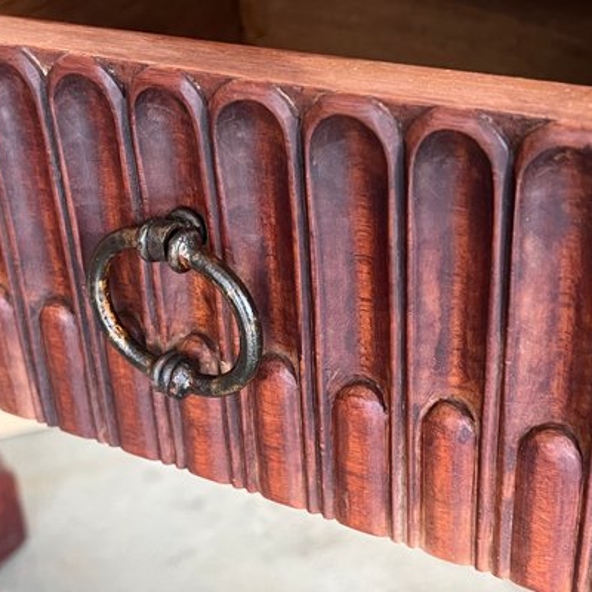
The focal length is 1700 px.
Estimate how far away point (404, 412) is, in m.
0.43
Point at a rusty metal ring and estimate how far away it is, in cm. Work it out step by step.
Location: (181, 259)
Edges: (133, 228), (228, 394)
Size in pixels = sqrt((228 - 133)**2 + (394 - 228)**2) = 191 px
True size ~ 4.8 cm
Distance from the camera = focal length * true size / size in pixels = 1700 * 4.8 / 191 = 42.7 cm
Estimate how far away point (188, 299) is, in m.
0.46
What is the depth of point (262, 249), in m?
0.43
